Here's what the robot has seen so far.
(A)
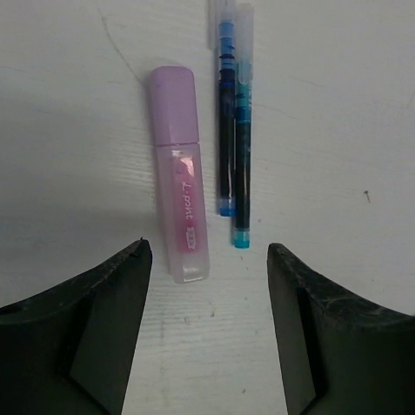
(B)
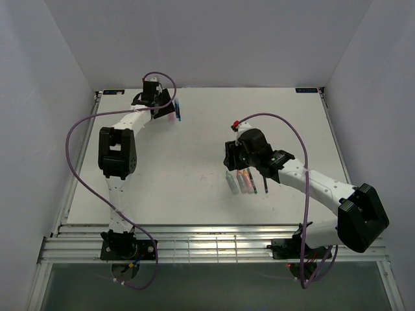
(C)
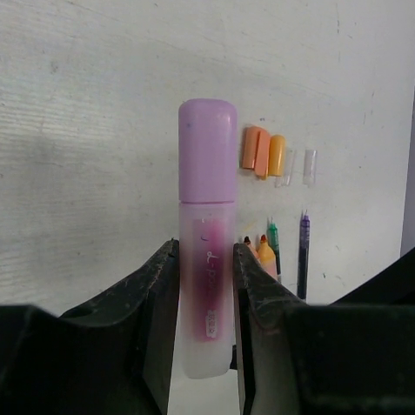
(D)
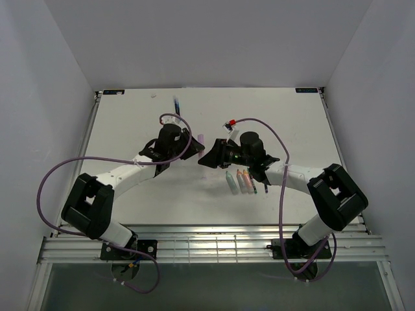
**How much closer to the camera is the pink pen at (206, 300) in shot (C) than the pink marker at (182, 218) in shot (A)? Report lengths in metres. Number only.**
0.047

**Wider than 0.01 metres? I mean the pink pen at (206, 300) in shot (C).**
Yes

